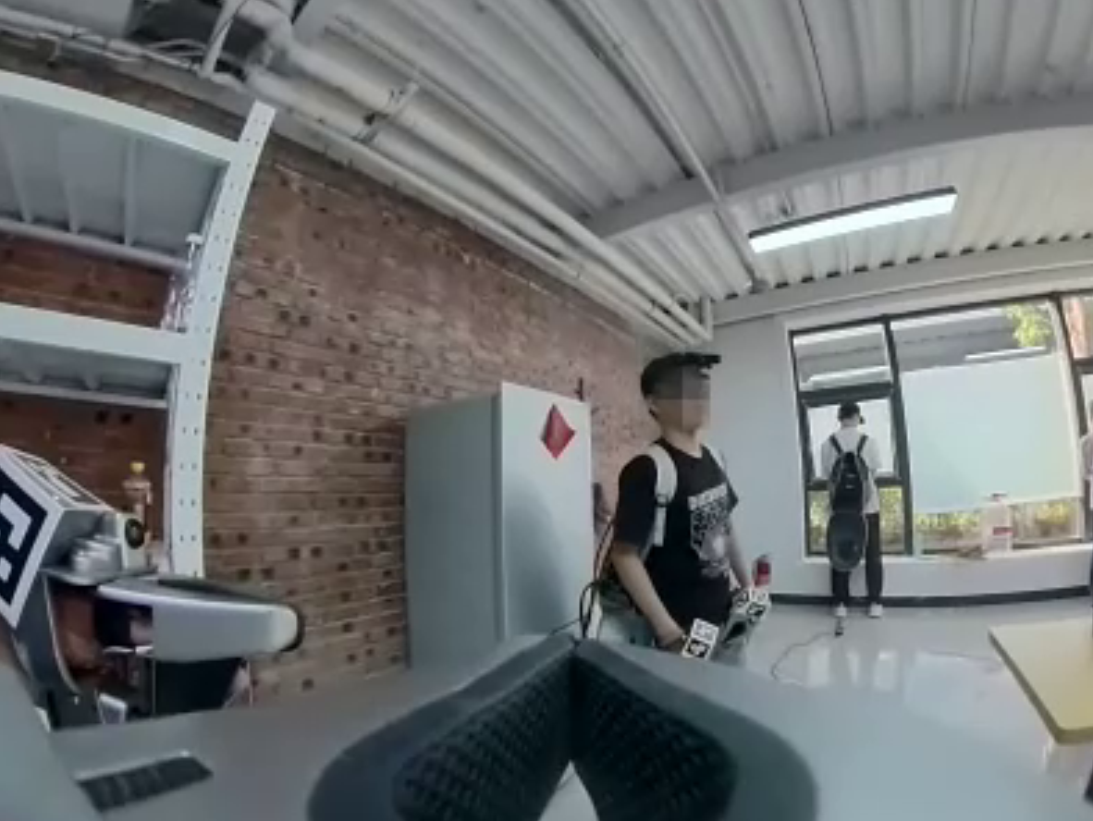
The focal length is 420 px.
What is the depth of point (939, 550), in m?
2.75
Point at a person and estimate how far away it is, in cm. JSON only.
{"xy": [689, 503], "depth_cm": 107.2}
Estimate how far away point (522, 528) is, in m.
1.26
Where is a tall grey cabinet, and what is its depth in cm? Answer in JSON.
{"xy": [492, 514], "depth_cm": 121.6}
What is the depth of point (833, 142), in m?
1.66
